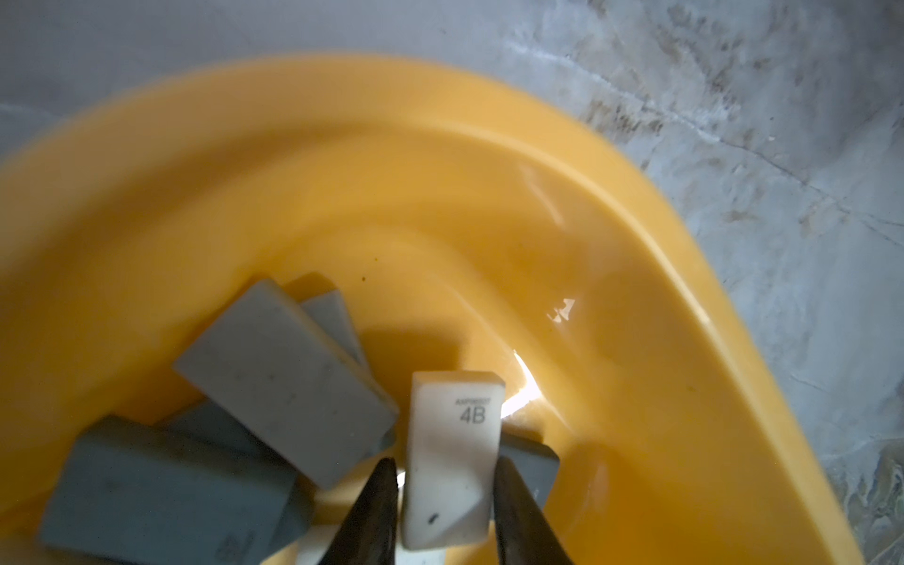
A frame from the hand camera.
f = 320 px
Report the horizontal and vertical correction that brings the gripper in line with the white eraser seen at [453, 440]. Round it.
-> Right by 0.00 m; up by 0.02 m.
